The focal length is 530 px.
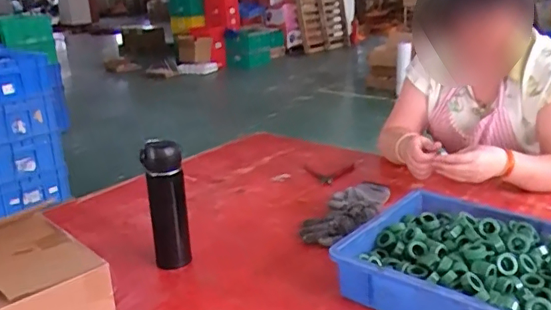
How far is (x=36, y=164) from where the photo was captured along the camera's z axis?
2532 millimetres

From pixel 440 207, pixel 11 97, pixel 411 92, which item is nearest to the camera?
pixel 440 207

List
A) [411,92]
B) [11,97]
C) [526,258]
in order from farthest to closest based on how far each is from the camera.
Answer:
[11,97], [411,92], [526,258]

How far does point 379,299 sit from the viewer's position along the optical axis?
2.365ft

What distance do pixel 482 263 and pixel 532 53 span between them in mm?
694

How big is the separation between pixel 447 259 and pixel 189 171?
27.60 inches

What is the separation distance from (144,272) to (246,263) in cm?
16.7

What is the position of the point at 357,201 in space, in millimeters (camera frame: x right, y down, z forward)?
(166, 95, 1066)

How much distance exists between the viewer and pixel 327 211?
3.368 feet

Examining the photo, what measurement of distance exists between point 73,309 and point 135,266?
0.672ft

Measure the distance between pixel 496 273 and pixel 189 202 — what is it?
64.4cm

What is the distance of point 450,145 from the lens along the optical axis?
126.2 centimetres

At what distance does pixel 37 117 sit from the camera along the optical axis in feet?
7.98

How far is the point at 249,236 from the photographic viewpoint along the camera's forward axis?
980mm

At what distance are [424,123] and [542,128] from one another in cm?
29.0

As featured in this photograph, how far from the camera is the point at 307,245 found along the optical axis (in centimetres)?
94.0

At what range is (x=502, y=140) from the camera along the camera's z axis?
1265mm

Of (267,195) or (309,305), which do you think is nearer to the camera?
(309,305)

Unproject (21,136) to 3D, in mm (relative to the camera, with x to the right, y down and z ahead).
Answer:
(-1182, -88, 2452)

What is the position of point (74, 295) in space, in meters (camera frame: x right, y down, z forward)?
(-0.255, 0.178, 0.667)

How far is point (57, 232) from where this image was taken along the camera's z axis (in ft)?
2.54

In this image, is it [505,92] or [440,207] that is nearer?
[440,207]

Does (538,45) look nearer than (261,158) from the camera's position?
Yes
